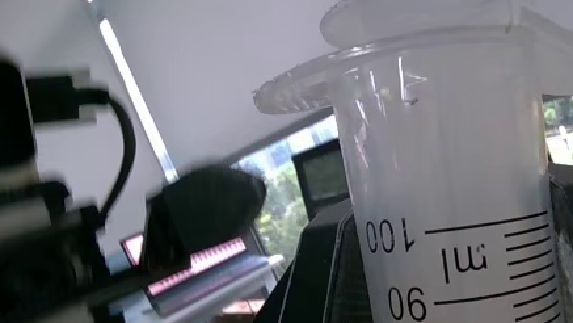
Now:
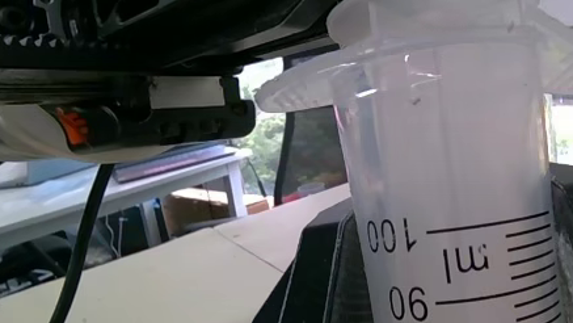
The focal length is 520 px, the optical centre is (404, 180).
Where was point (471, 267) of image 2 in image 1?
moved
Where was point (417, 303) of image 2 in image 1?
moved
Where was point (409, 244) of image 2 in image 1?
moved
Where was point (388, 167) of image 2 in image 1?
moved
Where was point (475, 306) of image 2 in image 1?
moved
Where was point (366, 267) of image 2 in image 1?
on the gripper
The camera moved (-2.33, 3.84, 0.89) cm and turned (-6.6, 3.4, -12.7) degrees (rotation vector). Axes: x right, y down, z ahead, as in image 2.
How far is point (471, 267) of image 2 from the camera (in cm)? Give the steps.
Match in image 1: it moved, so can't triangulate
Depth ~ 7.6 cm
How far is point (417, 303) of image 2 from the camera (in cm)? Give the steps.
Match in image 1: it moved, so can't triangulate
Depth ~ 7.9 cm
